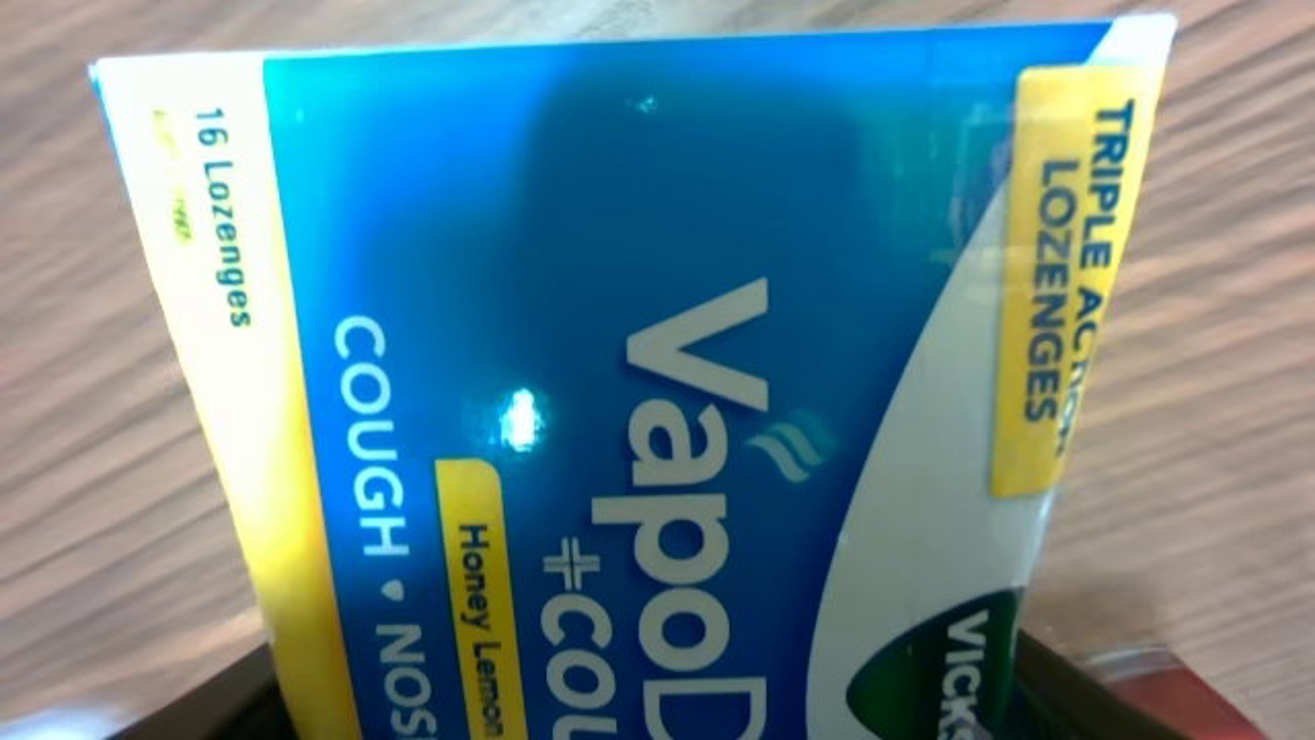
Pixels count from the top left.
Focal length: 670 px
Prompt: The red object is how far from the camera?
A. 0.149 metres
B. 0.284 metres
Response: A. 0.149 metres

